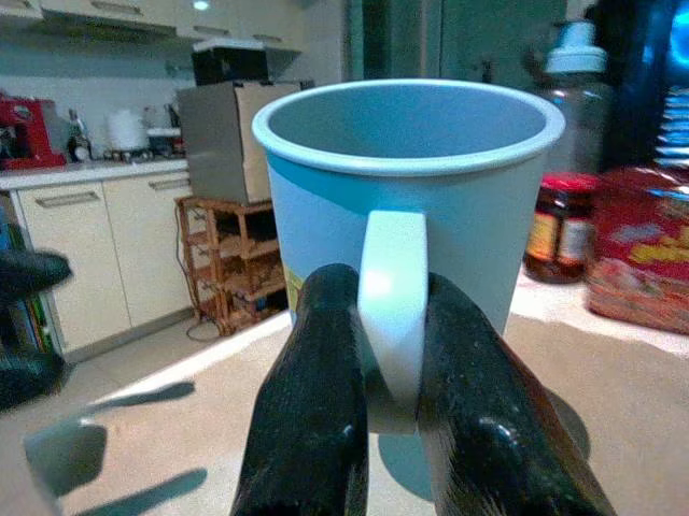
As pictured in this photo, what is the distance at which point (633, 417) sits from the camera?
23.8 cm

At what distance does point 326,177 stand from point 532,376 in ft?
0.20

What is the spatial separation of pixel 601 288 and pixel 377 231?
0.34 metres

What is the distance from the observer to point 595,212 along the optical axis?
35.7cm

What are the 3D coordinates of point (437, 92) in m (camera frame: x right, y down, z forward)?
(0.035, -0.059, 0.160)

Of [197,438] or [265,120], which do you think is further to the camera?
[197,438]

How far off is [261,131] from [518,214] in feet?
0.24

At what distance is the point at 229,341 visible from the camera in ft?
1.12

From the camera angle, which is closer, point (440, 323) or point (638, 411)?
point (440, 323)

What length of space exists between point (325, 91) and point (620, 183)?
0.939 feet

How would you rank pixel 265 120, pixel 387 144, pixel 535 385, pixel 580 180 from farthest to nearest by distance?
pixel 580 180, pixel 387 144, pixel 265 120, pixel 535 385

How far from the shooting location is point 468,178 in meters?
0.10

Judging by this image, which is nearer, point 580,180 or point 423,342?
point 423,342

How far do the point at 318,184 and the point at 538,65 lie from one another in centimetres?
44.9

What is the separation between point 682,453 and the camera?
0.21m

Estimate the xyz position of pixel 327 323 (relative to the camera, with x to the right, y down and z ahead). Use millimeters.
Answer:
(-2, 11, 68)

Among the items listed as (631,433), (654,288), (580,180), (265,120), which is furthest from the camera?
(580,180)

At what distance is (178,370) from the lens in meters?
0.30

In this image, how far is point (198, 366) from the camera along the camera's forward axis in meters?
0.31

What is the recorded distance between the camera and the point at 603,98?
1.431 feet

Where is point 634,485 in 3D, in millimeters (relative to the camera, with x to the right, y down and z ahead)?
(131, 104, 196)

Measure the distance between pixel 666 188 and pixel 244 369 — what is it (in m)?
0.33

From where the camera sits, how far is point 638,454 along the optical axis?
213 mm
